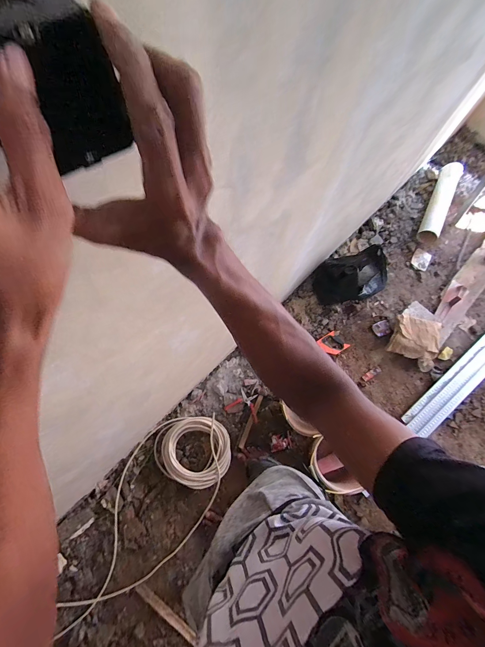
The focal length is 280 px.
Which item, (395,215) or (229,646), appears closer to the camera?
(229,646)

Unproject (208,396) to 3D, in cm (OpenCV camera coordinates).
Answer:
(-16.8, 35.9, 140.0)

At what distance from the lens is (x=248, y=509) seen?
52.0cm

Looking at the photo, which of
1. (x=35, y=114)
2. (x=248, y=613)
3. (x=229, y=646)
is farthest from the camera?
(x=248, y=613)

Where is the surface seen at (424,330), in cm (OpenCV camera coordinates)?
(93.9, 3.5, 146.7)

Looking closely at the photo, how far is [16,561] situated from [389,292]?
1.822 meters

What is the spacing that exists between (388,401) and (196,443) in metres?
0.948

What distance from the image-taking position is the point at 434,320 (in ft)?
4.978

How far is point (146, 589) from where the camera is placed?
3.777 ft

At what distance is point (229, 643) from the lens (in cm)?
27.1

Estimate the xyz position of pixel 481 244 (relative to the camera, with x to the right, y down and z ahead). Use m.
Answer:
(1.389, -0.459, 1.658)

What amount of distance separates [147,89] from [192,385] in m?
1.350

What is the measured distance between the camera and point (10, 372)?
14.7cm

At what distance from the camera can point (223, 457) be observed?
128.5 cm

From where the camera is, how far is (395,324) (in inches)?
58.53

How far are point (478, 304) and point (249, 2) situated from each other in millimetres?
1889

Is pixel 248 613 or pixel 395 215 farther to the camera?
pixel 395 215

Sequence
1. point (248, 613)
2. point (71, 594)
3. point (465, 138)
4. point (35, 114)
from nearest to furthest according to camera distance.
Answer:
1. point (35, 114)
2. point (248, 613)
3. point (71, 594)
4. point (465, 138)

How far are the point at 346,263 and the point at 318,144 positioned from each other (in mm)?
889

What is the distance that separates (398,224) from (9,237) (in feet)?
6.579

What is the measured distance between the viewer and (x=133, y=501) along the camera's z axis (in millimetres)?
1255

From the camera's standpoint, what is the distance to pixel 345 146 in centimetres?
64.2

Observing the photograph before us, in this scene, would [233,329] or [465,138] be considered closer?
[233,329]
